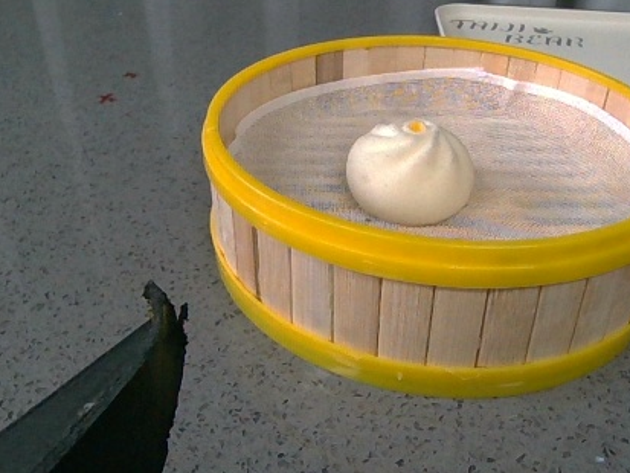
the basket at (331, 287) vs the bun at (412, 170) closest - The basket.
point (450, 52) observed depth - 35.8 cm.
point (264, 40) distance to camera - 57.8 cm.
